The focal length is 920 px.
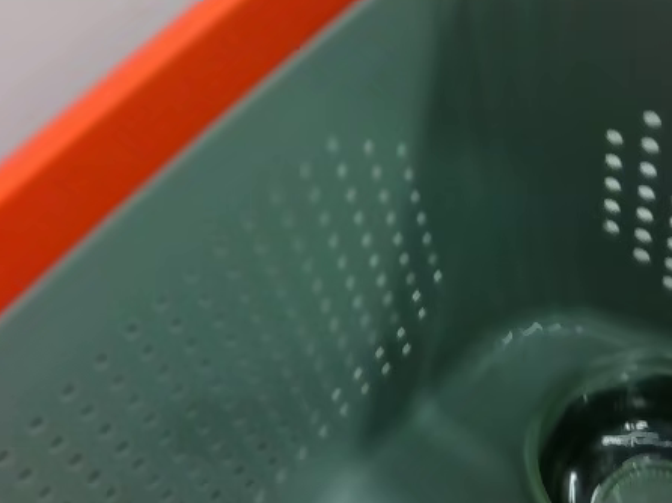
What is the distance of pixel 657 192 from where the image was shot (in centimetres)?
27.5

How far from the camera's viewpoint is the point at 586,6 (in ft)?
0.777

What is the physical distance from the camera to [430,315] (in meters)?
0.312

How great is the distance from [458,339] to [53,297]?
0.174m

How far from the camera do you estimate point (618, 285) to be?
31.6cm

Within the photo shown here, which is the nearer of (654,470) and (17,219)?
(17,219)

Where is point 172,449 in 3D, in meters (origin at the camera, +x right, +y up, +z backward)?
(-0.044, -0.054, -0.245)

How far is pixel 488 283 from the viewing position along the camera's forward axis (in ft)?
1.053

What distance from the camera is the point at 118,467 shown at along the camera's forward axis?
0.761ft

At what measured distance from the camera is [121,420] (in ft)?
0.738

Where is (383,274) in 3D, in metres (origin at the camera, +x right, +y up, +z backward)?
(0.015, -0.007, -0.282)

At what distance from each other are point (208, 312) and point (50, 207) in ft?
0.197

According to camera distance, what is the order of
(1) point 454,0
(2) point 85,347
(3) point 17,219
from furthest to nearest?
(1) point 454,0 > (2) point 85,347 > (3) point 17,219

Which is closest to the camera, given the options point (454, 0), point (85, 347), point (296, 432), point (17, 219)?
point (17, 219)

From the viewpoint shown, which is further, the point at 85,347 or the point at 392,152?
the point at 392,152

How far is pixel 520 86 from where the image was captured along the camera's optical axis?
0.852ft

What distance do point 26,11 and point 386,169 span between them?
4.09 inches

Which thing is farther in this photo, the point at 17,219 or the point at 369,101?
the point at 369,101

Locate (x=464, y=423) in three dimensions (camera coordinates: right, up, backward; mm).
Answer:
(45, -61, -326)

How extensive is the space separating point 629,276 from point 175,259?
165 mm

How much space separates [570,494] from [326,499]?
0.265 feet

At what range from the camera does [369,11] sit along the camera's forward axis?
0.734 ft

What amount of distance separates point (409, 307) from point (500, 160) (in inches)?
2.23
